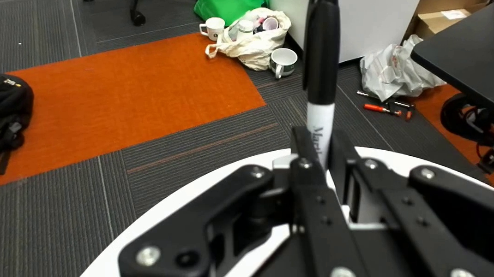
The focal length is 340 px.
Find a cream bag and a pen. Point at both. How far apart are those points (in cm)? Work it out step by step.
Cream bag: pixel (253, 51), depth ~ 148.3 cm
Pen: pixel (322, 55), depth ~ 15.8 cm
Difference in the image plane ~ 24.3 cm
Depth difference = 148.3 - 15.8 = 132.5 cm
Distance = sqrt(difference in the image plane**2 + depth difference**2) = sqrt(24.3**2 + 132.5**2) = 134.7 cm
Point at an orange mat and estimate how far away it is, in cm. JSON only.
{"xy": [133, 102], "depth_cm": 137.1}
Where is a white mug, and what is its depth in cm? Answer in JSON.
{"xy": [214, 28], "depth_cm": 158.5}
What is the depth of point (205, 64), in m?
1.54
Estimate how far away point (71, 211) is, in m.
1.06
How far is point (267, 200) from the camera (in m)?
0.12
